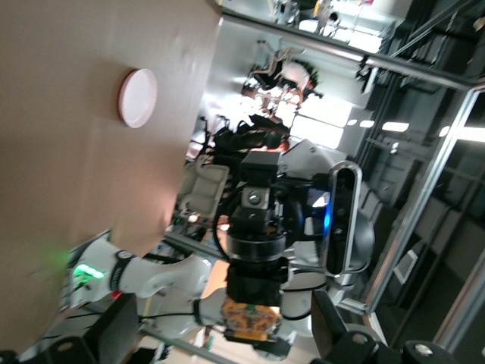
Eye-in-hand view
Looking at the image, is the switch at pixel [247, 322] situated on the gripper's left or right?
right

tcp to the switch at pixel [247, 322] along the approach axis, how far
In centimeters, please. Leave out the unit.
16.6

